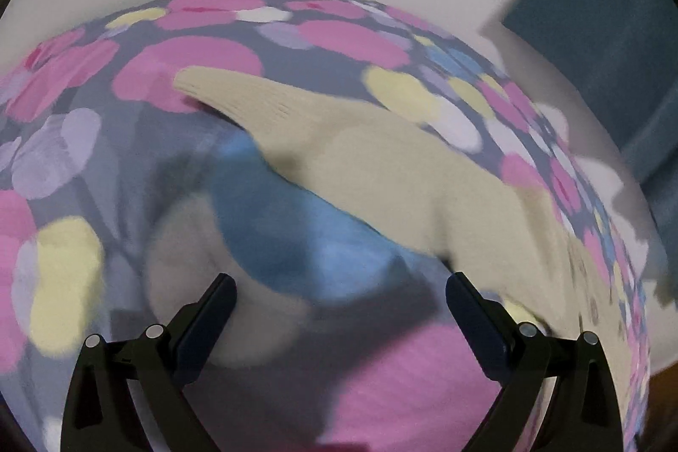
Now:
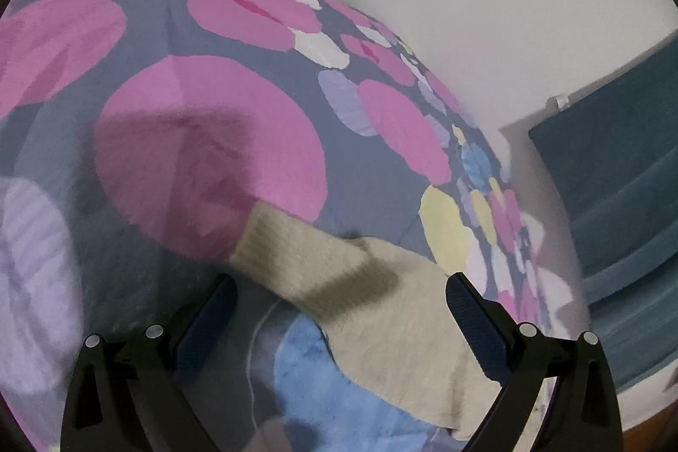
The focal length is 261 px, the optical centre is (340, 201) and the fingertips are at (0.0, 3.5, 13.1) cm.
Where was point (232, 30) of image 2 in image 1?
[187, 25]
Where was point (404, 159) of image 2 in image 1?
[344, 55]
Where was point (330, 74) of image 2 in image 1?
[271, 25]
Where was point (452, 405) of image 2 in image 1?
[438, 227]
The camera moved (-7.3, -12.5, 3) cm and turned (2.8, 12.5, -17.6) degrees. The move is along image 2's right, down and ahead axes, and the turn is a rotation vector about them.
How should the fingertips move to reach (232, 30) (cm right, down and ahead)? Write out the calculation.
Same point in image 1: (187, 25)
Lens distortion: too large to triangulate
Depth by eye ≈ 17.8 cm
Right of the camera ≈ -9.5 cm
Down from the camera ≈ -15.0 cm
Offset = (right, down, depth) − fingertips = (-9.5, -15.0, 17.8) − (0.0, 3.5, 13.1) = (-9.5, -18.5, 4.7) cm
Between the fingers? no
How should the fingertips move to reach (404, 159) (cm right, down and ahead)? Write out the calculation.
Same point in image 1: (344, 55)
Lens distortion: too large to triangulate
Depth by eye ≈ 27.1 cm
Right of the camera ≈ 6.8 cm
Down from the camera ≈ -4.5 cm
Offset = (right, down, depth) − fingertips = (6.8, -4.5, 27.1) − (0.0, 3.5, 13.1) = (6.8, -8.0, 14.0) cm
Between the fingers? no
